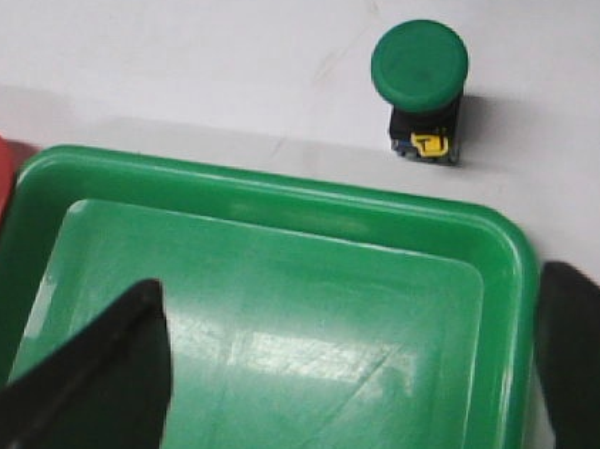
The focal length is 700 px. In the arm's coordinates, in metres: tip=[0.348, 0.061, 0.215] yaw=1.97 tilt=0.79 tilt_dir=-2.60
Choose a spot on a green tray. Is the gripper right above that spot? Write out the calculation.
Green tray: at (350, 323)
Going straight down, the gripper lands at: (432, 396)
Offset right in the picture ≈ -0.034 m
Offset up in the picture ≈ 0.032 m
Picture right, in the arm's axes = (cos(yaw), sin(yaw)) = (cos(1.97), sin(1.97)) = (-0.389, 0.921)
Picture up, in the arm's axes = (-sin(yaw), cos(yaw)) = (-0.921, -0.389)
Move = offset right * picture right + offset up * picture up = -0.034 * (-0.389, 0.921) + 0.032 * (-0.921, -0.389) = (-0.016, -0.044) m
New position = tip + move = (0.348, 0.061) + (-0.016, -0.044) = (0.332, 0.017) m
Length of the move = sqrt((-0.016)^2 + (-0.044)^2) = 0.047 m
Lined up (within 0.02 m)? 0.047 >= 0.02, so no
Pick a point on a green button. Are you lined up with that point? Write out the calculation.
Green button: at (420, 63)
Going straight down, the gripper lands at: (432, 396)
Offset right in the picture ≈ 0.008 m
Offset up in the picture ≈ 0.117 m
Picture right, in the arm's axes = (cos(yaw), sin(yaw)) = (cos(1.97), sin(1.97)) = (-0.389, 0.921)
Picture up, in the arm's axes = (-sin(yaw), cos(yaw)) = (-0.921, -0.389)
Move = offset right * picture right + offset up * picture up = 0.008 * (-0.389, 0.921) + 0.117 * (-0.921, -0.389) = (-0.111, -0.038) m
New position = tip + move = (0.348, 0.061) + (-0.111, -0.038) = (0.237, 0.023) m
Length of the move = sqrt((-0.111)^2 + (-0.038)^2) = 0.117 m
Lined up (within 0.02 m)? 0.117 >= 0.02, so no
